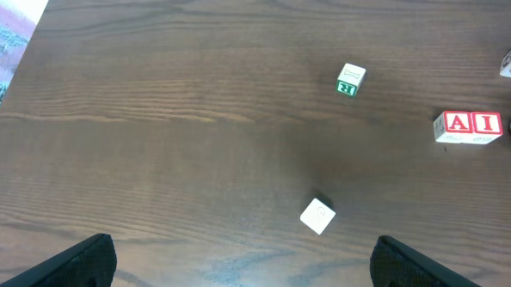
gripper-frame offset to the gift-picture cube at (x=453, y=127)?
Right 25.9 centimeters / down 5.1 centimeters / forward 24.4 centimeters.
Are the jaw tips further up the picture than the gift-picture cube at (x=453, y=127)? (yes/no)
No.
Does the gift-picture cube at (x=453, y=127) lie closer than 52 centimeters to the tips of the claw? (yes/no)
Yes.
